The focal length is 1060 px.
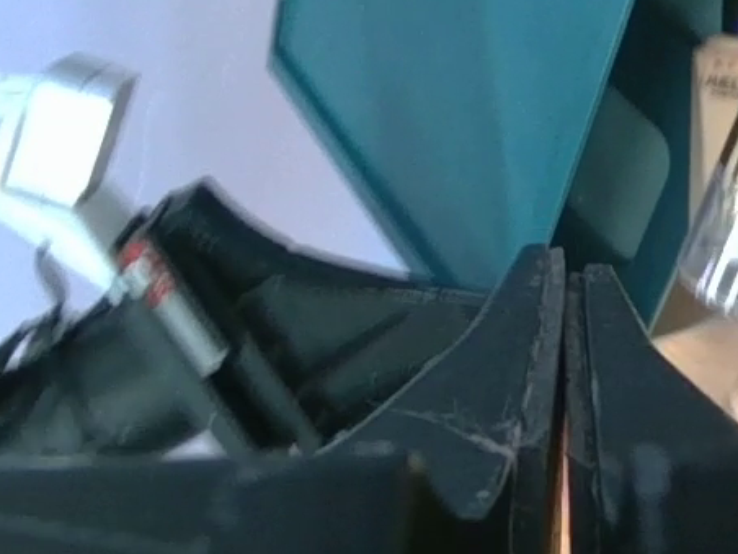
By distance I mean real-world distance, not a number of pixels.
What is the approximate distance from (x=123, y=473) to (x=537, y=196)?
1.105 feet

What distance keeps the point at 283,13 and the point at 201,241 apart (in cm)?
20.8

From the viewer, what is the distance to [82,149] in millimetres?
357

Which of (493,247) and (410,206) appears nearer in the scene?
(493,247)

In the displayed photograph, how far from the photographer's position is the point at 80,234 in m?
0.36

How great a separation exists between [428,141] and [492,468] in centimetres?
35.8

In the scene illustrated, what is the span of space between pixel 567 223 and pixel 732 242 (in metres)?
0.15

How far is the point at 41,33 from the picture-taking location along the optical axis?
756mm

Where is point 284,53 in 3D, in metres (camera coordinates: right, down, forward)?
(-0.041, -0.116, 0.551)

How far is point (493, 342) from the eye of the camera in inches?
4.31

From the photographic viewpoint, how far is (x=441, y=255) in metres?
0.44

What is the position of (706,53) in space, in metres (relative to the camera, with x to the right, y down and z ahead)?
(0.117, -0.078, 0.349)

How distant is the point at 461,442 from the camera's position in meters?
0.09

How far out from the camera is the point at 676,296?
1.424 ft

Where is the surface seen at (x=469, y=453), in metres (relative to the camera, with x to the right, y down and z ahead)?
(0.008, 0.013, 0.083)

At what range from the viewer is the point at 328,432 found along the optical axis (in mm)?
397

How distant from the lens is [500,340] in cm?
11.0

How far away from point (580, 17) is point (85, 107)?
0.16 m

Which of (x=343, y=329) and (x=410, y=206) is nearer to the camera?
(x=343, y=329)

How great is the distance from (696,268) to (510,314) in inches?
10.01
